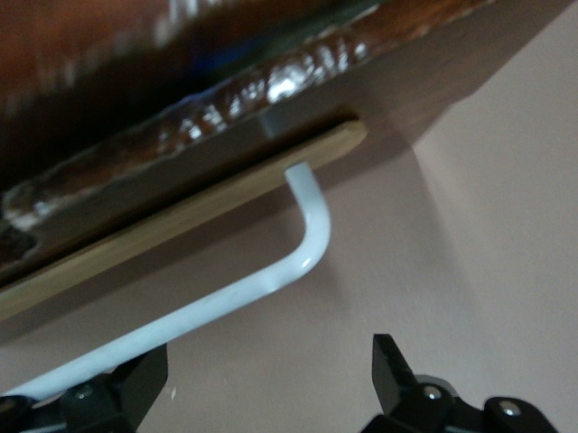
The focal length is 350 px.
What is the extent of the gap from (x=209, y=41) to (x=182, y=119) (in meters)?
0.016

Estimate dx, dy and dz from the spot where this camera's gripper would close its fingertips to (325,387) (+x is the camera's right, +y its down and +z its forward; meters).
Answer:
(0.034, 0.053, 0.076)

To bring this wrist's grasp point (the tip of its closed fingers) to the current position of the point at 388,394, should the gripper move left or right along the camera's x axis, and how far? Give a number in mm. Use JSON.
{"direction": "right", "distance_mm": 46}

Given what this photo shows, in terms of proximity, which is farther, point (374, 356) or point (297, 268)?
point (374, 356)

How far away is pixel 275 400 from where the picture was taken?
24.1 cm

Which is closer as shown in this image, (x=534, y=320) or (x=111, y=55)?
(x=111, y=55)

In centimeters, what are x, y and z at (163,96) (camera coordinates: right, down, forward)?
(-2.7, -2.5, 7.2)

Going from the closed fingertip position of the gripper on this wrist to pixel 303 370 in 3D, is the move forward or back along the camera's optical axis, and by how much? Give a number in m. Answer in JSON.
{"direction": "forward", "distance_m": 0.078}

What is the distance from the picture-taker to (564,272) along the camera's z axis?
0.780ft

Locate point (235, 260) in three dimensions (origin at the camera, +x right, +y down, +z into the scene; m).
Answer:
(-0.041, 0.029, 0.253)

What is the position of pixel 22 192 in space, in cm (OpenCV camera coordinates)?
(-5.7, -0.6, 7.4)

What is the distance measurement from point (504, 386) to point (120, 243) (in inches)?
10.04

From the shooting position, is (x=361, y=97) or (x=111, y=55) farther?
(x=361, y=97)

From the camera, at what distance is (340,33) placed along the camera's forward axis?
6.9cm

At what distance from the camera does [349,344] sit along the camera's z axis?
0.242 meters

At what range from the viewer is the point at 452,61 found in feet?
0.309

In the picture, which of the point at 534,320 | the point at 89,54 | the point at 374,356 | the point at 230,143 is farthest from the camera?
the point at 534,320

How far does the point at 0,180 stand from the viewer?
7.6 cm

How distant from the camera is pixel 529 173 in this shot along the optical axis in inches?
9.73

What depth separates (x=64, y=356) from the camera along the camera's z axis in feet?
0.831

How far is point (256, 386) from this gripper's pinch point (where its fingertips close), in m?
0.096

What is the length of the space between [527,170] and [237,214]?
21.0 centimetres

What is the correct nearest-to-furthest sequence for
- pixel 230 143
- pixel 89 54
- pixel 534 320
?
pixel 89 54 < pixel 230 143 < pixel 534 320

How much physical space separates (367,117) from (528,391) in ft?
0.763

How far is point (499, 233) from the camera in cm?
24.4

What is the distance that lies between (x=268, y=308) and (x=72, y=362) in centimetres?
15.5

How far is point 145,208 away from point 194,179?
1.8 cm
